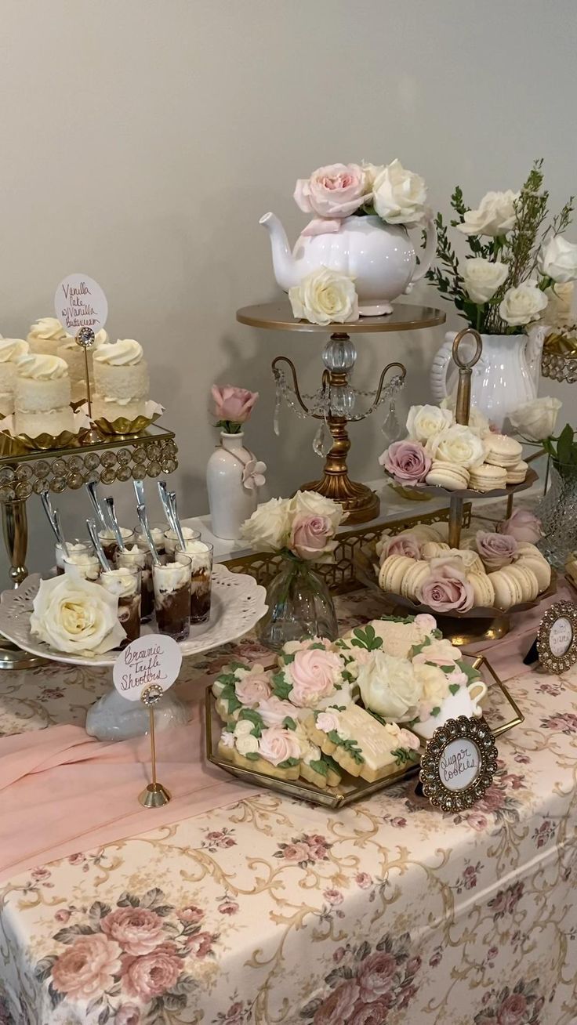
Operator: Give me the range from the camera to the white bud vase located at column 229, row 487. No need to be exact. Reply in plain English.
Robot: The white bud vase located at column 229, row 487 appears at a camera distance of 6 feet.
Operator: What distance separates the gold mirrored cake plate located at column 353, row 784 from the camera? No need to be exact. Reply in plain English.
Robot: From the look of it, the gold mirrored cake plate located at column 353, row 784 is 5 feet from the camera.
Operator: What's the depth to the white teapot located at column 356, row 258? No need to be exact. Reply in plain English.
Robot: From the lens, the white teapot located at column 356, row 258 is about 6 feet away.
